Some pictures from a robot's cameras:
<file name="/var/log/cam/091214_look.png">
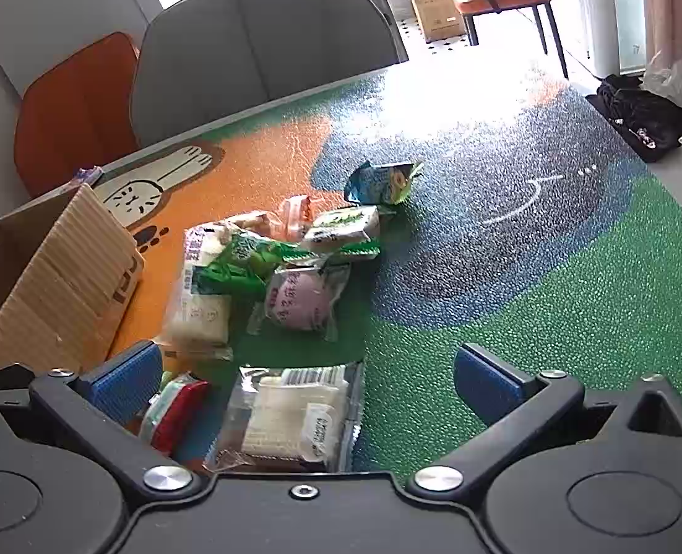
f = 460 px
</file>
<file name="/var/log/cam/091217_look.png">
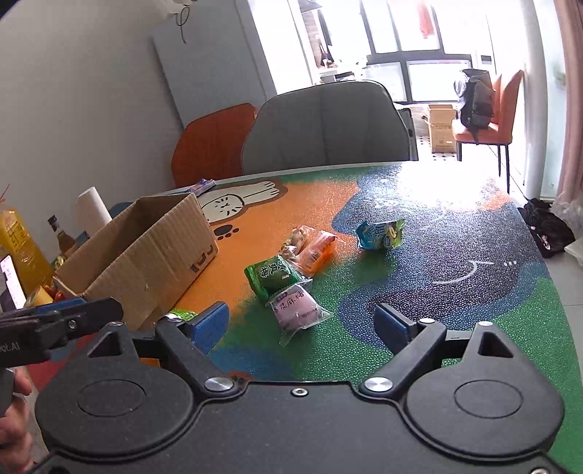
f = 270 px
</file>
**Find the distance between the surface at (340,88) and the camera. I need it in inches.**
26.3 inches

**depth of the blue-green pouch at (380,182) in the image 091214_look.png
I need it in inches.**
13.8 inches

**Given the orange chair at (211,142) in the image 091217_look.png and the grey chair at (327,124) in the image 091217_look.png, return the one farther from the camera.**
the orange chair

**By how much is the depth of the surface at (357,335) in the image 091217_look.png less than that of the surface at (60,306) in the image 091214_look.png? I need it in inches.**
2.4 inches

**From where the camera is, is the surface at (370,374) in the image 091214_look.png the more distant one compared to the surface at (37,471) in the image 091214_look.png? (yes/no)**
yes

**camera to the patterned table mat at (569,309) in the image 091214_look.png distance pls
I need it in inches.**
9.6 inches

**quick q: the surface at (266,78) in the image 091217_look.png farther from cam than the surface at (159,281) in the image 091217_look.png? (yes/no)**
yes

